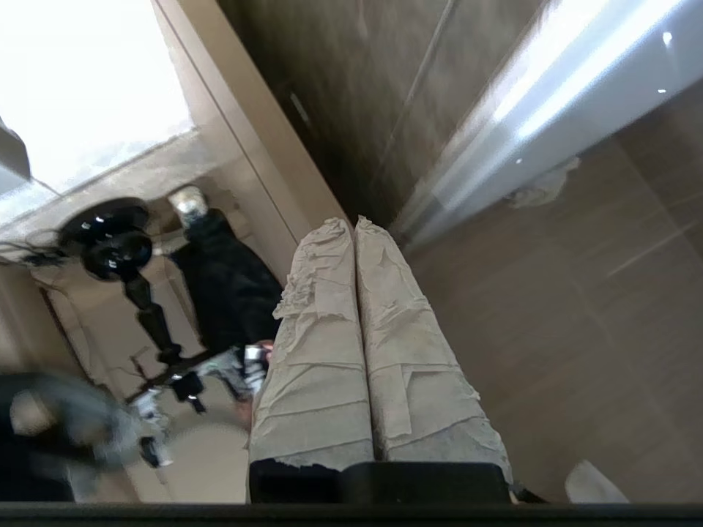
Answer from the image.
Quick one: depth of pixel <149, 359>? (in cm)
About 164.5 centimetres.
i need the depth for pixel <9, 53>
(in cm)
About 78.1 centimetres.
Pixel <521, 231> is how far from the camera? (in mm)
About 1277 millimetres.
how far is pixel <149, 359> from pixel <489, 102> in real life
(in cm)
About 159.9 centimetres.
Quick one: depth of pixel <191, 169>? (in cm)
About 150.1 centimetres.
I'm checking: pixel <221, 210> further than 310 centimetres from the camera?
No.
